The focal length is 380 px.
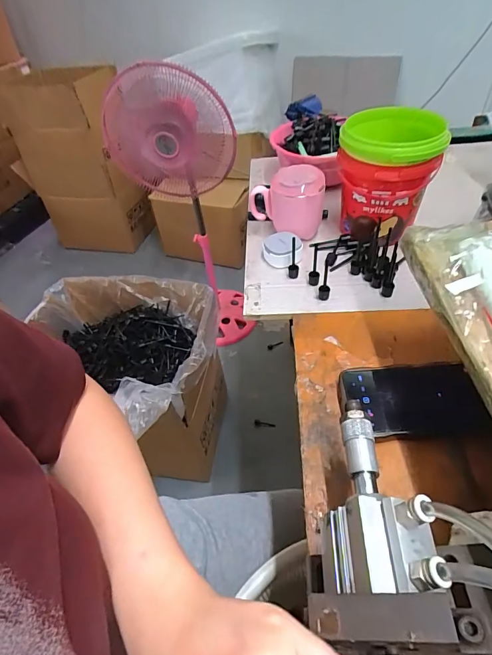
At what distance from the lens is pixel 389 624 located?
18.6 cm

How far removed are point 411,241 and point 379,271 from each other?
16.5cm

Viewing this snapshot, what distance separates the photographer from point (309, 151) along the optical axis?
2.150 feet

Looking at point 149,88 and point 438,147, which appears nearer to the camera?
point 438,147

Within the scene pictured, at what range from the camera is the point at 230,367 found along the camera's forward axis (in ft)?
4.460

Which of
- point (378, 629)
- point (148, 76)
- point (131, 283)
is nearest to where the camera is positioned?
point (378, 629)

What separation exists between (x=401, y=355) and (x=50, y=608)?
0.379m

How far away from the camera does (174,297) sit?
0.995 meters

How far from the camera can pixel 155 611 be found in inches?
8.14

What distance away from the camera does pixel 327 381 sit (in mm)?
409

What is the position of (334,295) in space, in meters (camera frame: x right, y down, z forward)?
(0.118, -0.042, 0.509)

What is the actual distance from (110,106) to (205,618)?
1142 millimetres

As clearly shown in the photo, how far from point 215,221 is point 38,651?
1.530 metres

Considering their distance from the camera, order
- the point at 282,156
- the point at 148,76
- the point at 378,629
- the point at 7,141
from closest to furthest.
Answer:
the point at 378,629
the point at 282,156
the point at 148,76
the point at 7,141

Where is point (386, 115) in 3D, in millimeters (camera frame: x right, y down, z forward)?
(197, -298, 531)

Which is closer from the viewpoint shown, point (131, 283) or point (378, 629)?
point (378, 629)

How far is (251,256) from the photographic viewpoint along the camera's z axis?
1.928 feet

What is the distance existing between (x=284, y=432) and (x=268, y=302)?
710 millimetres

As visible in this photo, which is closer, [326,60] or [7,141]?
[326,60]

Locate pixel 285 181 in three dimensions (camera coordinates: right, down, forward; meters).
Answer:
(0.057, -0.212, 0.547)

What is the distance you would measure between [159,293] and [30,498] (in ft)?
2.776

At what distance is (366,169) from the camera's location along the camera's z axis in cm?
48.6

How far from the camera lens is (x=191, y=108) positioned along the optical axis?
0.929 metres
